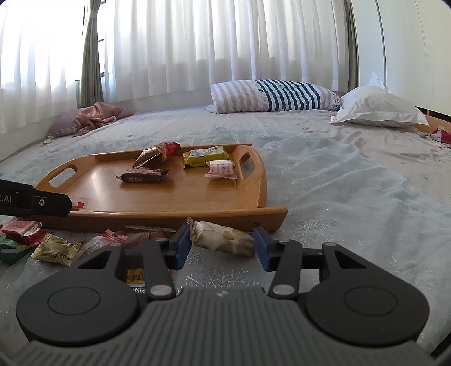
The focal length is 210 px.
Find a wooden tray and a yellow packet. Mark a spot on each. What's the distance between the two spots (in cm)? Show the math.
Wooden tray: pixel (116, 203), depth ≈ 25.0 cm
Yellow packet: pixel (193, 158), depth ≈ 34.9 cm
Offset in the image plane ≈ 11.3 cm
Depth offset = 34.9 - 25.0 = 9.9 cm
Distance = √(offset in the image plane² + depth offset²) = √(11.3² + 9.9²) = 15.0 cm
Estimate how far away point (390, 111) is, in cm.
69.5
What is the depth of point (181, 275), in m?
0.152
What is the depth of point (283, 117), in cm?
97.7
